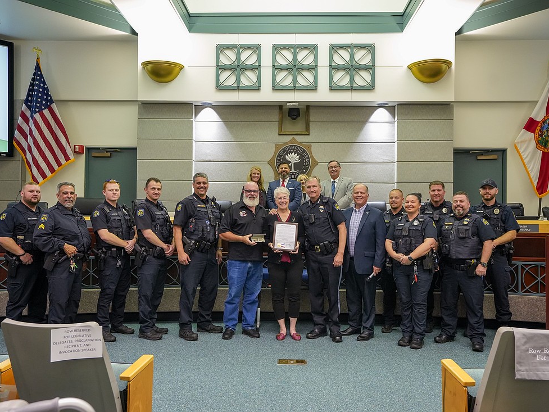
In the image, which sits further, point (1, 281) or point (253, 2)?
point (253, 2)

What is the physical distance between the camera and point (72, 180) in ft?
27.9

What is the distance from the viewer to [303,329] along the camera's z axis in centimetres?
504

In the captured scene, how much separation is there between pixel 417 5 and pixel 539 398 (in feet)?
21.1

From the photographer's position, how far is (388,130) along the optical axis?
8127 millimetres

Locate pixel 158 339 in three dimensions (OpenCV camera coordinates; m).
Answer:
(-1.17, 1.34, 4.58)

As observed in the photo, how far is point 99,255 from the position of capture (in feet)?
15.2

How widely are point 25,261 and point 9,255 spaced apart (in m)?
0.21

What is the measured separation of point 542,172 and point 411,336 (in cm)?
511

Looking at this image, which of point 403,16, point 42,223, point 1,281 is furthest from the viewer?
point 403,16

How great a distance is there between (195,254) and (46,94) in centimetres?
522

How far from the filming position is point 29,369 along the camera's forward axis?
1828mm

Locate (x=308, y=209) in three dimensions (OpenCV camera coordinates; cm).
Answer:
(36, 4, 484)

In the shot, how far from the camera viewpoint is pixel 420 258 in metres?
4.41

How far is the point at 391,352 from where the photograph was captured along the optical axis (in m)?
4.23

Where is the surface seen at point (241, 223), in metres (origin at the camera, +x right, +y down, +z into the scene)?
(-0.34, 0.19, 4.76)

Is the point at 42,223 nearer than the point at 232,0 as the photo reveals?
Yes

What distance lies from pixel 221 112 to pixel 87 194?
296cm

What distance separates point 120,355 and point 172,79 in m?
5.08

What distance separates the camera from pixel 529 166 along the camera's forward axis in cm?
801

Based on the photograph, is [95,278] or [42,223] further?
[95,278]

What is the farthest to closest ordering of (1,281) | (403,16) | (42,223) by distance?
(403,16), (1,281), (42,223)

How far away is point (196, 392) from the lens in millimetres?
3203
